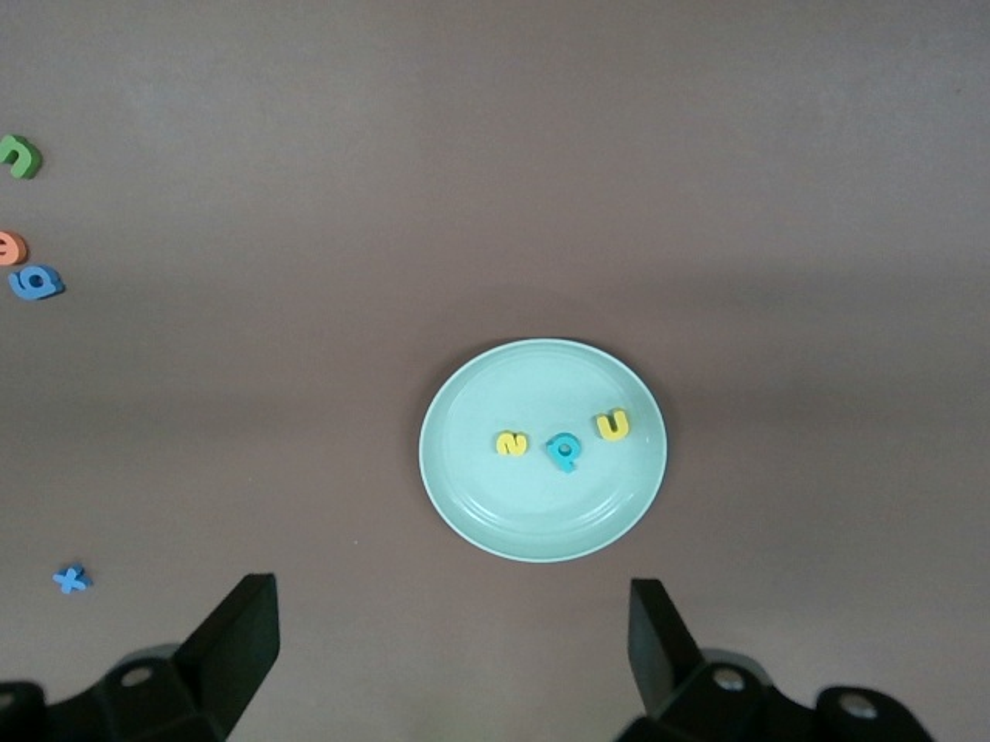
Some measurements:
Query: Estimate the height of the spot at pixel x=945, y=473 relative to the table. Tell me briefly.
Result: The spot at pixel x=945, y=473 is 0.0 cm above the table.
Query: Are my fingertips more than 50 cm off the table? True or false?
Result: false
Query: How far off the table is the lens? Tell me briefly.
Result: The lens's height over the table is 46.2 cm.
